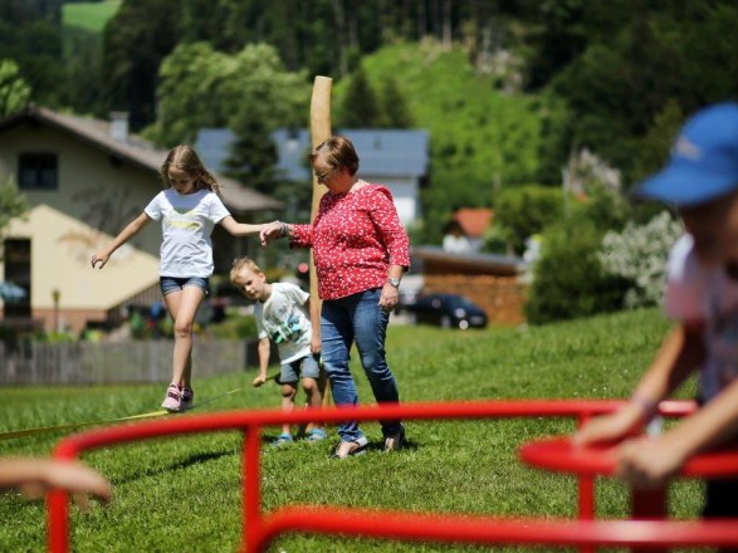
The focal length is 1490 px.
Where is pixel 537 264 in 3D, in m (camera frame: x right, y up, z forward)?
(5.77, 0.41, 51.20)

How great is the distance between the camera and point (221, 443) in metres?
12.2

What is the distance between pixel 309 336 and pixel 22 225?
4034 centimetres

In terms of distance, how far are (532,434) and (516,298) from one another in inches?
2567

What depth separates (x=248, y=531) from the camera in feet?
14.5

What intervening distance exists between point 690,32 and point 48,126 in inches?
1573

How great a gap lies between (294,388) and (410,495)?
3547mm

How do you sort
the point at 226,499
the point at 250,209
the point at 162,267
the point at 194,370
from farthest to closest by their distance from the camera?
the point at 250,209, the point at 194,370, the point at 162,267, the point at 226,499

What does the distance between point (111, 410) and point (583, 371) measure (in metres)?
6.39

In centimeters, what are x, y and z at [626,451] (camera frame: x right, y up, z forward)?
(62, -42, 361)

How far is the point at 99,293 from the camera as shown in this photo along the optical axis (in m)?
51.4

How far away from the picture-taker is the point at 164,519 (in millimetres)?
8586

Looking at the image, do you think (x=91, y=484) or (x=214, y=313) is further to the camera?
(x=214, y=313)

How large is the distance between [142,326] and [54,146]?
7.83 m

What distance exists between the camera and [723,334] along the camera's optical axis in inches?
157

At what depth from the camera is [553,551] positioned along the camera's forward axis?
7955mm

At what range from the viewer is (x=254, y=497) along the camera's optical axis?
4846 millimetres

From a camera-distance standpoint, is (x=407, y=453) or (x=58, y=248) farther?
(x=58, y=248)

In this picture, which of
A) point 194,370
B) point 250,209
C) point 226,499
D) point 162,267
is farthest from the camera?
point 250,209

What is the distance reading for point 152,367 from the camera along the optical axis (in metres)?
42.6

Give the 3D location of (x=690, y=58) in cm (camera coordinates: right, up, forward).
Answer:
(1627, 1103, 7583)

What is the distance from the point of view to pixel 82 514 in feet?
29.8

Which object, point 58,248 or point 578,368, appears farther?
point 58,248
